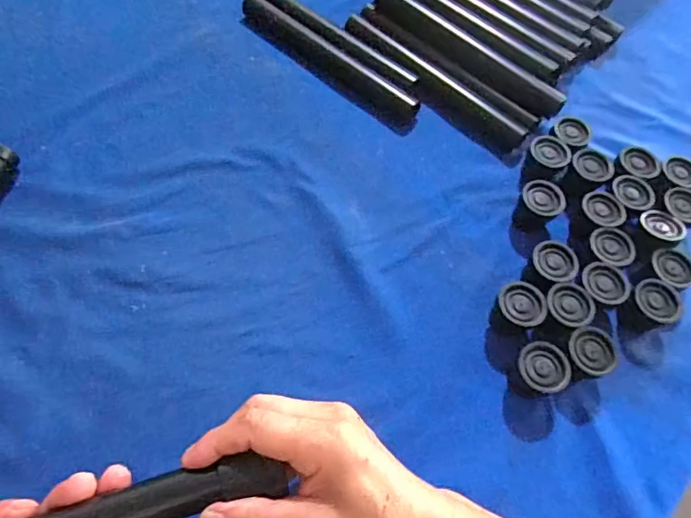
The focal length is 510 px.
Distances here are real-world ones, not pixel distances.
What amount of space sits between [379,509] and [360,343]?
14.0cm

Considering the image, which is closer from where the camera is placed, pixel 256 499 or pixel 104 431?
pixel 256 499

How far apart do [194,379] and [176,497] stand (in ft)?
0.303

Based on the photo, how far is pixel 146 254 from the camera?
40.3 centimetres

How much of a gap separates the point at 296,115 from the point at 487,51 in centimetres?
19.7

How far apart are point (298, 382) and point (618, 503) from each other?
0.755 feet

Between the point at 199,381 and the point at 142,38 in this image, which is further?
the point at 142,38

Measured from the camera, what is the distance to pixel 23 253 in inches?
15.53

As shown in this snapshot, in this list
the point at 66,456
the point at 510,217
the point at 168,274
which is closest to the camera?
the point at 66,456

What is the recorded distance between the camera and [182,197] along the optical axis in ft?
1.416

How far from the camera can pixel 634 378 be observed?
0.389 metres

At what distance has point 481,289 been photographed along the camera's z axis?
411 mm

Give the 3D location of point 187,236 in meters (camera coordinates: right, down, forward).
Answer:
(-0.130, -0.018, 0.415)

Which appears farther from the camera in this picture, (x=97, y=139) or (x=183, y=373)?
(x=97, y=139)

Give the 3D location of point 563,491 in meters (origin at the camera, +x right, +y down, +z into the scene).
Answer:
(0.147, 0.156, 0.350)

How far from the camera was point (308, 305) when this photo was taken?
39.9cm

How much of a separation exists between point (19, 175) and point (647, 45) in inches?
25.58

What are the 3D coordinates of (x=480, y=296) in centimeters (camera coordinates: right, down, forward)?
(10.8, 3.0, 40.9)

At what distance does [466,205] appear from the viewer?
44.9 cm

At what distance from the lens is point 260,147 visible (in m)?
0.461

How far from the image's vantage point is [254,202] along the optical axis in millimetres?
436

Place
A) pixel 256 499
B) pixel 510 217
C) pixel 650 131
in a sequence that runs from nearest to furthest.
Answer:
pixel 256 499, pixel 510 217, pixel 650 131

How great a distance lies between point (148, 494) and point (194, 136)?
0.303m
